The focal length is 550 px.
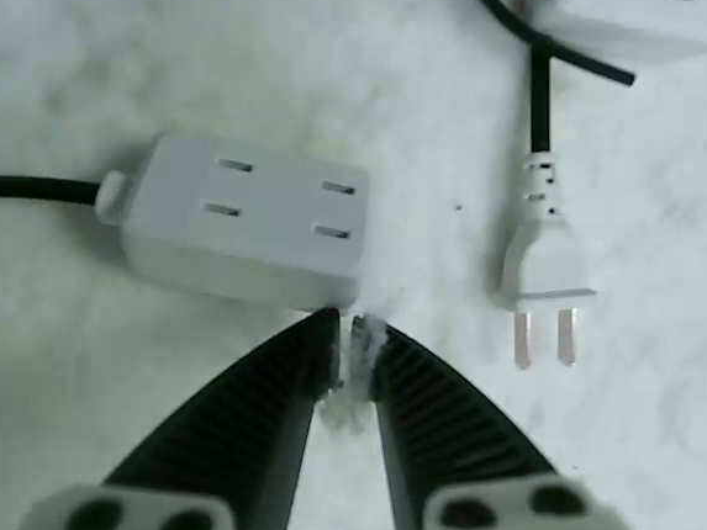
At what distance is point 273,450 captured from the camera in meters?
0.09

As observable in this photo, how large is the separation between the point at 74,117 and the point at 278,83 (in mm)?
46

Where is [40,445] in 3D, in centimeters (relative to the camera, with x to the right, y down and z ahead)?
(-7.3, 4.2, 13.4)

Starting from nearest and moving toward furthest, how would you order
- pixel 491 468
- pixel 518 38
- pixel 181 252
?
1. pixel 491 468
2. pixel 181 252
3. pixel 518 38

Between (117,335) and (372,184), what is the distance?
0.07 m

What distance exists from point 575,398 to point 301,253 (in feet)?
0.28

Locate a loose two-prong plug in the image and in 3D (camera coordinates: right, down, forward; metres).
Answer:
(545,265), at (0.049, 0.000, 0.139)

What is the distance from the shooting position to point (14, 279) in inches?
5.15

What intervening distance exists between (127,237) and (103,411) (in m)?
0.05

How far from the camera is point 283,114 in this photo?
0.14m

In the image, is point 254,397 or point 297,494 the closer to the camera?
point 254,397

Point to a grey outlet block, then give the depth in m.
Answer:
[248, 218], 0.118 m

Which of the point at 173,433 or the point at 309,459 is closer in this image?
the point at 173,433

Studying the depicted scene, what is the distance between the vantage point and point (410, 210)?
5.52 inches

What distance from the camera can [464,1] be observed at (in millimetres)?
137

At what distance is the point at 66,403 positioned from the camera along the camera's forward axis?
0.13 meters

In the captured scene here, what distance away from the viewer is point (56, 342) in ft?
0.44

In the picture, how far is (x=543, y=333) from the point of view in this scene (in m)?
0.15

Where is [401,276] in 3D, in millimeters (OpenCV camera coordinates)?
(12, 3, 141)
